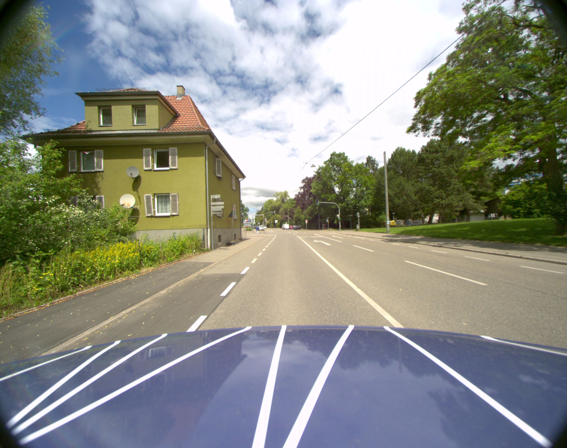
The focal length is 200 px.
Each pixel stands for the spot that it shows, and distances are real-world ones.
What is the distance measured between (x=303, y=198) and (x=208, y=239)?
200 ft

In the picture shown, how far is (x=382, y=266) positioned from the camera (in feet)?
24.7

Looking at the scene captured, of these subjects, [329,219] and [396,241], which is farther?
[329,219]

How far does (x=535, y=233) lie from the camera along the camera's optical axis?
45.1ft

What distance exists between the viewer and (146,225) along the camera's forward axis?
11.8 metres

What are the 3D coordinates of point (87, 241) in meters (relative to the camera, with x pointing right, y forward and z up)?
(-7.29, 7.35, -0.56)

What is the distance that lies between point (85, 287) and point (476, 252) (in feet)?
50.1

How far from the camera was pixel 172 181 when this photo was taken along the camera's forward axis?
11.7m

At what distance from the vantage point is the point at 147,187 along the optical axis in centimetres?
1178

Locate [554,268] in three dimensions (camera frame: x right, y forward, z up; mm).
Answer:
(9053, 6685, -1429)

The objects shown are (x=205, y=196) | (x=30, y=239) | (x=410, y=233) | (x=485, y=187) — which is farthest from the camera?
(x=485, y=187)

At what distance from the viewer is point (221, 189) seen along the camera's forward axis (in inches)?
585

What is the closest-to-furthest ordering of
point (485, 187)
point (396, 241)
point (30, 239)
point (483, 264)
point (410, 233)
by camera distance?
point (30, 239) → point (483, 264) → point (396, 241) → point (410, 233) → point (485, 187)

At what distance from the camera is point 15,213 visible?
4923 millimetres

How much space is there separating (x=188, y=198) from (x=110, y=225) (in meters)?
4.09

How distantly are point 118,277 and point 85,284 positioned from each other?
0.90m

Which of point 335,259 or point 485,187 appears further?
point 485,187

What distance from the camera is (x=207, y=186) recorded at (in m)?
11.9

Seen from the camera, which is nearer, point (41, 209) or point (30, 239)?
point (30, 239)

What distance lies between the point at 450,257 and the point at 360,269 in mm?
5341

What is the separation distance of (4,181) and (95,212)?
13.0ft

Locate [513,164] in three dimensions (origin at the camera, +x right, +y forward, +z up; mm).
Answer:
(17059, 14820, 4586)

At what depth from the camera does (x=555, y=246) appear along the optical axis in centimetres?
935
